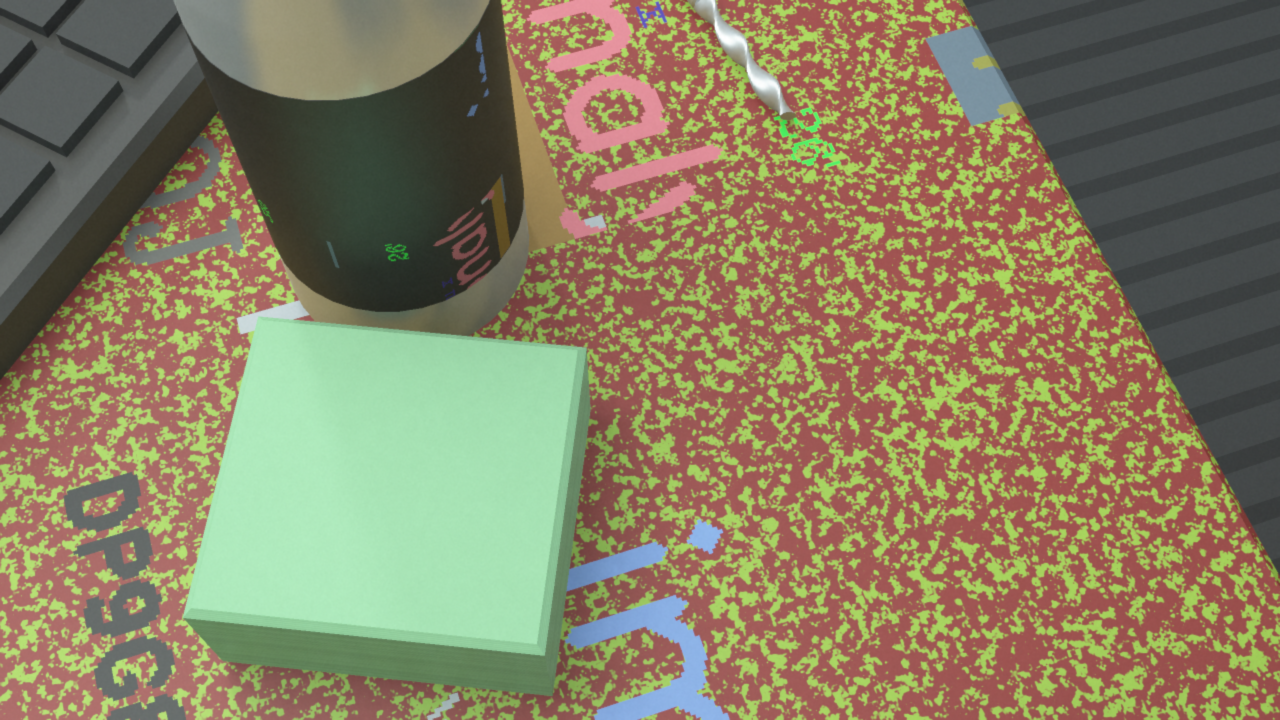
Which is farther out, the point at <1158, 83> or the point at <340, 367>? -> The point at <1158, 83>.
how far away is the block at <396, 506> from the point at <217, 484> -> 0.027 m.
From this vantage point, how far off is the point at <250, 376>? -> 0.225 m.
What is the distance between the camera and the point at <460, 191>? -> 0.220 m.
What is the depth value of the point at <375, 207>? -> 0.214 m.
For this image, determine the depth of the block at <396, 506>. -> 0.216 m.
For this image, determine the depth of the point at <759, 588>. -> 0.237 m.
